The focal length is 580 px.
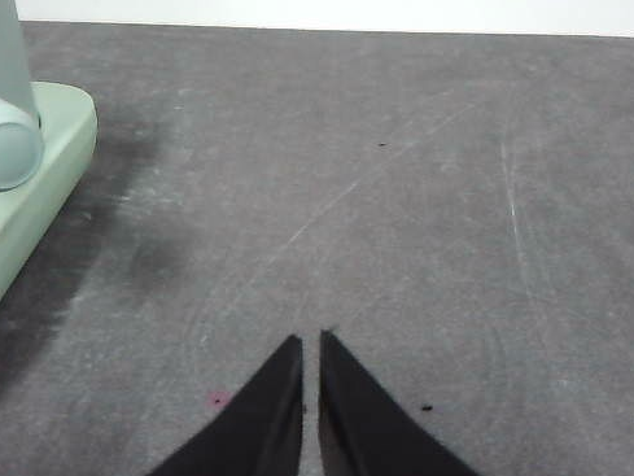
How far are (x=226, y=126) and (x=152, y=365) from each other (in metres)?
0.246

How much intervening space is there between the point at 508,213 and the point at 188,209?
0.207 metres

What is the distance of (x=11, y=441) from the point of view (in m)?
0.232

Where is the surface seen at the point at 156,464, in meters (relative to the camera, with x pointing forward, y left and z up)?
(0.228, 0.062, -0.087)

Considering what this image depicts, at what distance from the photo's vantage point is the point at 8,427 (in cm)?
23.7

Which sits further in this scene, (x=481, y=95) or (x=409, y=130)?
(x=481, y=95)

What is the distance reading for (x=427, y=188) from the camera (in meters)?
0.403

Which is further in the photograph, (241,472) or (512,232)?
(512,232)

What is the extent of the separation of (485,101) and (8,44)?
394mm

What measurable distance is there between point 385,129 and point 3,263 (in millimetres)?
308

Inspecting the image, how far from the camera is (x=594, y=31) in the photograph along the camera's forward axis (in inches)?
27.26

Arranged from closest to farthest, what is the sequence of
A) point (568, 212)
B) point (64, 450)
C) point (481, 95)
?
point (64, 450) < point (568, 212) < point (481, 95)

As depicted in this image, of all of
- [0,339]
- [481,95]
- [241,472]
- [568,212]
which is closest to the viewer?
[241,472]

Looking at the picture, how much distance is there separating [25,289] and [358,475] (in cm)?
27.0

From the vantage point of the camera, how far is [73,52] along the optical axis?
1.915ft

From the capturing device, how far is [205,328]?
286mm

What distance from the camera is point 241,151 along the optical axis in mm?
433

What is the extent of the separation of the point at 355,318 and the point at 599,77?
44.8 centimetres

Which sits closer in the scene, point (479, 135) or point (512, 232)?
point (512, 232)

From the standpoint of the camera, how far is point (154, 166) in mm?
408

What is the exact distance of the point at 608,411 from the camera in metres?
0.261

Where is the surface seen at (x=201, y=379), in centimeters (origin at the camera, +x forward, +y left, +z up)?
(26.2, 5.1, -6.3)

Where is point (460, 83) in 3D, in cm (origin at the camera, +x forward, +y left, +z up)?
(56.3, -13.9, 15.0)
